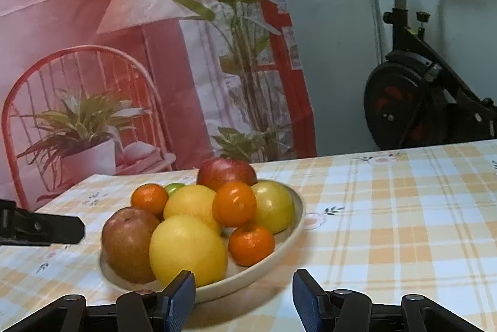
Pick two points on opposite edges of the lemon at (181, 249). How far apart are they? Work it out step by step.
Actual span: about 5.7 cm
Endpoints: (149, 248), (227, 252)
Span in pixels = sqrt((227 - 149)^2 + (252 - 248)^2) = 78 px
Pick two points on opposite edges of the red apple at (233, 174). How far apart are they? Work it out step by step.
Actual span: about 5.9 cm
Endpoints: (198, 174), (255, 174)
Span in pixels = 255 - 198 = 57 px
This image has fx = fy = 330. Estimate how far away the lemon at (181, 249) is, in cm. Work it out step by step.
Distance from the camera = focal length * actual span / span in pixels = 330 * 5.7 / 78 = 24.1 cm
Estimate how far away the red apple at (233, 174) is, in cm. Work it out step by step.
Distance from the camera = focal length * actual span / span in pixels = 330 * 5.9 / 57 = 34.2 cm
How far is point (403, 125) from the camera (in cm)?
121.6
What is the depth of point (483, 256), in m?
0.190
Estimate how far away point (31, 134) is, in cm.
63.9
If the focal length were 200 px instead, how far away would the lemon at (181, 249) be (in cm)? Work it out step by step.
Distance from the camera = focal length * actual span / span in pixels = 200 * 5.7 / 78 = 14.6 cm
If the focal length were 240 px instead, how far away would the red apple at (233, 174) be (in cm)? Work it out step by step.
Distance from the camera = focal length * actual span / span in pixels = 240 * 5.9 / 57 = 24.8 cm
